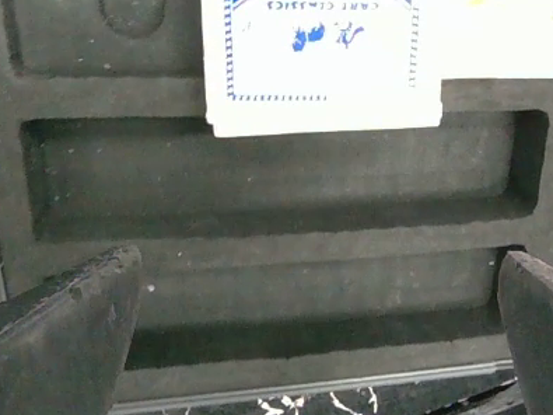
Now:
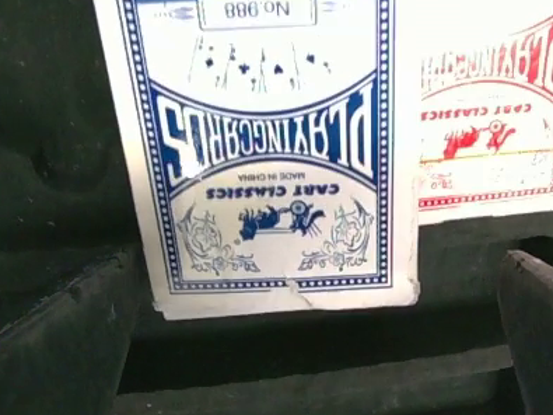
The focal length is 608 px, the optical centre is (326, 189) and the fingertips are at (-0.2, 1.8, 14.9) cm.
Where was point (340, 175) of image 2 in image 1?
out of view
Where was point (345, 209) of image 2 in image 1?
[382, 27]
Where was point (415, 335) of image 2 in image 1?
[422, 210]
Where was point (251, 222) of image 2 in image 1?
[301, 34]
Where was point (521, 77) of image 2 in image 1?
out of view
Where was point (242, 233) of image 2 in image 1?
[294, 45]
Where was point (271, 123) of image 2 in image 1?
out of view
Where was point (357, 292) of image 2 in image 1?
[387, 110]
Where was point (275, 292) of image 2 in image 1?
[315, 106]
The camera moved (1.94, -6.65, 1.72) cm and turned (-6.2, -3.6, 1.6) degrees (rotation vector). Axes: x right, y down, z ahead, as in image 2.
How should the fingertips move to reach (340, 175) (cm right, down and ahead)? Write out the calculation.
Match in image 1: out of view, so can't triangulate
Estimated depth: about 13.6 cm
Right of the camera = (x - centre x) * depth / focal length = (340 - 326) * 13.6 / 608 = 0.3 cm
Down from the camera = (y - centre y) * depth / focal length = (175 - 189) * 13.6 / 608 = -0.3 cm
Offset = (right, down, depth) - fingertips = (0.3, -0.3, 13.6) - (-0.2, 1.8, 14.9) = (0.5, -2.1, -1.3) cm
Is that point where the fingertips would close? no
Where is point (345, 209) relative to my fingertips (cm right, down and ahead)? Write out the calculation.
Match in image 1: (382, 27)
Lens distortion: small
Corrected for the turn = (382, 27) rotated by (6.2, 3.6, -1.6) degrees = (418, -50)
Parallax in y = -50 - 209 = -259 px
Pixels from centre = -50 - 189 = -239 px
Depth = (focal length * move down - pixels from centre * move ahead) / parallax = (608 * (-6.65) - (-239) * 1.72) / (-259) = (-4043.2 - (-411.08)) / (-259) = -3632.12 / (-259) = 14.0 cm
Right of the camera = (x - centre x) * depth / focal length = (345 - 326) * 14.0 / 608 = 0.4 cm
Down from the camera = (y - centre y) * depth / focal length = (209 - 189) * 14.0 / 608 = 0.5 cm
Offset = (right, down, depth) - fingertips = (0.4, 0.5, 14.0) - (-0.2, 1.8, 14.9) = (0.6, -1.3, -0.9) cm
Is that point where the fingertips would close? maybe
